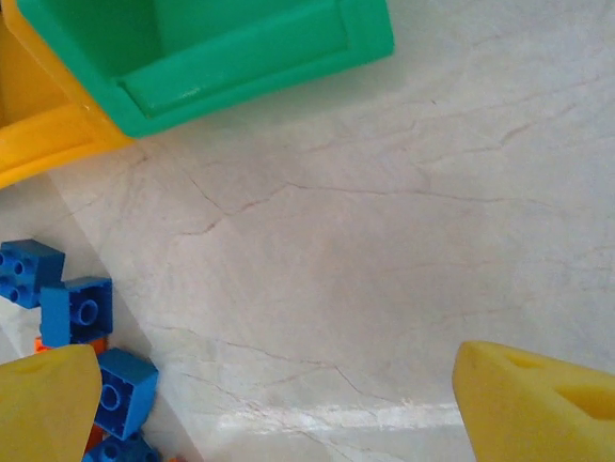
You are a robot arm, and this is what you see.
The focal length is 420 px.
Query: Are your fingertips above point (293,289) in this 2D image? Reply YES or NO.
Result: NO.
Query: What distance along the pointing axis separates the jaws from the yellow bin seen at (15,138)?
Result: 12.8 centimetres forward.
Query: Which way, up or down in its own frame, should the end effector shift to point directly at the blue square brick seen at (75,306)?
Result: Move down.
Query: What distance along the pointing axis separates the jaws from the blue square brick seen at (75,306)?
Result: 10.4 centimetres forward.
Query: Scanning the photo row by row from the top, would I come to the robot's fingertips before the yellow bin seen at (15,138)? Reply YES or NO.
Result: NO.
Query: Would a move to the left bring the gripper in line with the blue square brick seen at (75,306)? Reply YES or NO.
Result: YES
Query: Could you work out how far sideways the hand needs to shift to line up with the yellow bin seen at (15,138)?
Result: I'd say 12.5 centimetres left.
